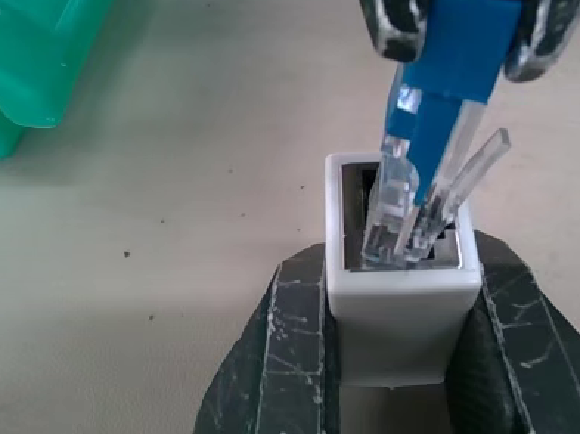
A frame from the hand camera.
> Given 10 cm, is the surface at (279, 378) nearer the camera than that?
Yes
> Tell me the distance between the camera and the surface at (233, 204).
10.8 cm
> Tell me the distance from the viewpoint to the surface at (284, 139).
11.6 cm
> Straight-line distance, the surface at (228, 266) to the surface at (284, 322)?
3.1 cm
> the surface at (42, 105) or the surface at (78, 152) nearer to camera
The surface at (42, 105)
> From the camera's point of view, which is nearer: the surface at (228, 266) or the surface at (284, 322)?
The surface at (284, 322)
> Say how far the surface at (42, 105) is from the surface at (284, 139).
4.3 cm
